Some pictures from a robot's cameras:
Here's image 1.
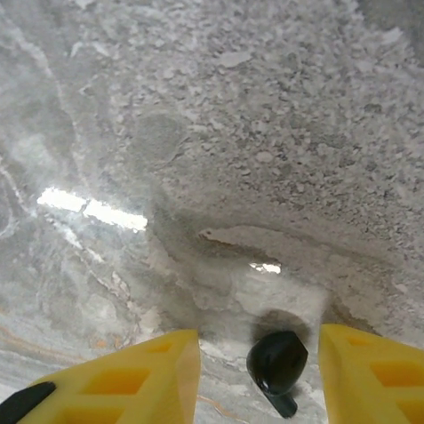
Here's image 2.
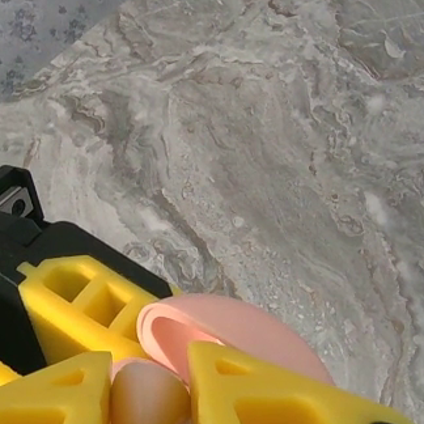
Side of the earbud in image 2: left.
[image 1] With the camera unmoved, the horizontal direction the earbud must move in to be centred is left.
